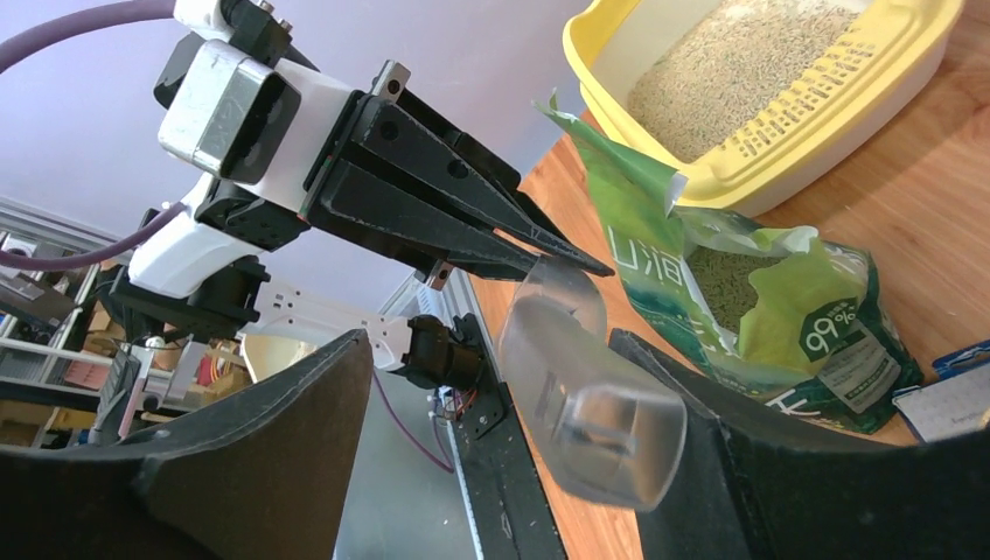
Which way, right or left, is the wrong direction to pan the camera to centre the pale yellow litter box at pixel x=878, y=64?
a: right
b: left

b

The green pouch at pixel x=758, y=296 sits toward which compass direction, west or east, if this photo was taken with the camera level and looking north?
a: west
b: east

b

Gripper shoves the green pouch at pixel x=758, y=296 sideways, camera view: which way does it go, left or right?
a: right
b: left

a

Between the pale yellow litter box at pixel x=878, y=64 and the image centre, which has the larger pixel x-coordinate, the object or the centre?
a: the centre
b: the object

b

